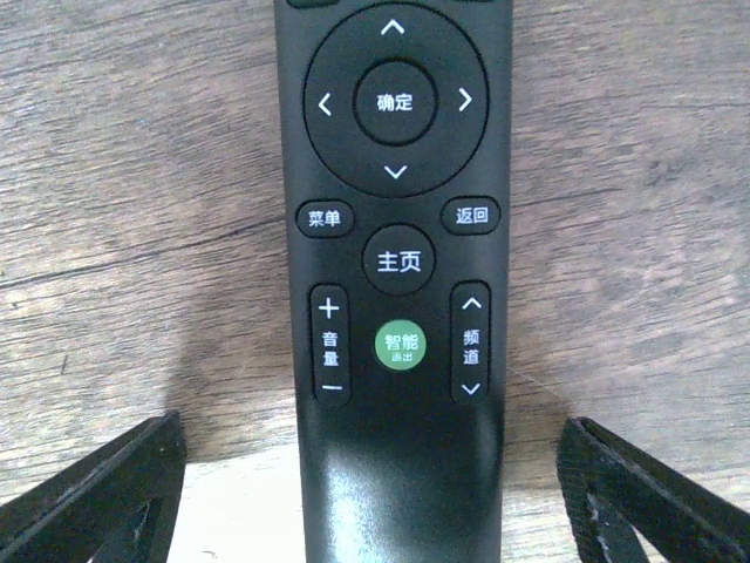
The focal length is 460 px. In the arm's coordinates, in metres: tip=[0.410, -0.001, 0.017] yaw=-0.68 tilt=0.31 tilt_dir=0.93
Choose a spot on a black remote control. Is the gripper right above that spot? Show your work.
Black remote control: at (394, 88)
Where the gripper would land: (380, 446)
Error right in the image: about 0.003 m
Error up in the image: about 0.067 m
Image right, in the arm's axes = (cos(yaw), sin(yaw)) = (cos(-0.68), sin(-0.68)) = (0.778, -0.629)
Image up, in the arm's axes = (-sin(yaw), cos(yaw)) = (0.629, 0.778)
Move = error right * image right + error up * image up = 0.003 * (0.778, -0.629) + 0.067 * (0.629, 0.778) = (0.044, 0.050) m
Goal = tip + move = (0.410, -0.001) + (0.044, 0.050) = (0.454, 0.049) m
Length of the move = sqrt(0.044^2 + 0.050^2) = 0.067 m
Lined up (within 0.02 m)? 0.067 >= 0.02, so no
